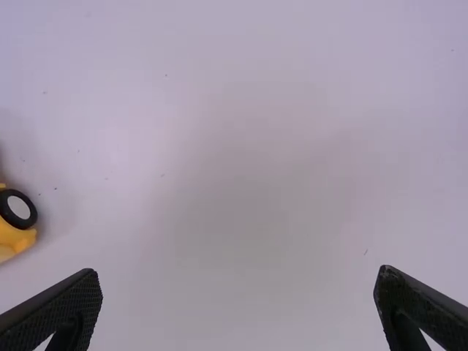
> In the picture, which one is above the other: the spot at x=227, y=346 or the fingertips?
In the picture, the fingertips are above the spot at x=227, y=346.
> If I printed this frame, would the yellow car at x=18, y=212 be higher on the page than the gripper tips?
Yes.
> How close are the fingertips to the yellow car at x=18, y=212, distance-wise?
Looks like 0.152m.
